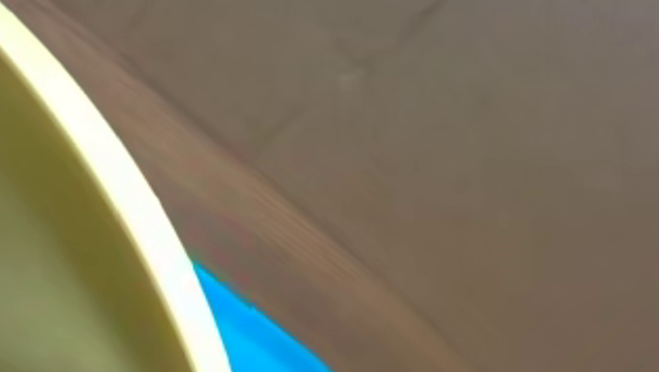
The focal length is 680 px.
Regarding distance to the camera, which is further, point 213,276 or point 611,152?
point 611,152

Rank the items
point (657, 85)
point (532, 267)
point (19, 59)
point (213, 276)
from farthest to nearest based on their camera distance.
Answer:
point (532, 267) > point (657, 85) > point (213, 276) > point (19, 59)

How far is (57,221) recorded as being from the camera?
85 mm

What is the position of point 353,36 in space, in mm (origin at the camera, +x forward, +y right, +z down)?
(536, 16, -111)

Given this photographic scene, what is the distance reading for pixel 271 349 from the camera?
0.486 m

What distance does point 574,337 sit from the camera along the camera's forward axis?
0.737m

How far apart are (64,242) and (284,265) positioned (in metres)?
0.484

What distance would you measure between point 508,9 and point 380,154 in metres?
0.152

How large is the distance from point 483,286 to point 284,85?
0.295 m

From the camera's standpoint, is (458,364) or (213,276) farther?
(458,364)

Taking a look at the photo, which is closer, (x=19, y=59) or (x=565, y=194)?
(x=19, y=59)

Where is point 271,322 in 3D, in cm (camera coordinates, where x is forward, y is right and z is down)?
(48.6, -4.2, 9.9)

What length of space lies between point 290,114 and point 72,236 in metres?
0.495

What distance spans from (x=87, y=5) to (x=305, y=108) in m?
0.189

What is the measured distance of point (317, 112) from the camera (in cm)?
57.6

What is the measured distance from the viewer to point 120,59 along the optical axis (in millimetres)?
537

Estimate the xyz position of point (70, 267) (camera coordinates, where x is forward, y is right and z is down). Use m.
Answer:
(0.086, -0.034, 0.011)

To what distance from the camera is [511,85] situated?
1.838 feet

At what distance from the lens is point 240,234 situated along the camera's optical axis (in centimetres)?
53.9

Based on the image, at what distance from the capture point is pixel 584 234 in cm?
65.0

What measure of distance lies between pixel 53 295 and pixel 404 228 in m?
0.574

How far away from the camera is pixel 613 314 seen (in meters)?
0.713

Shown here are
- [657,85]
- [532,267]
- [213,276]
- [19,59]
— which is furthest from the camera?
[532,267]
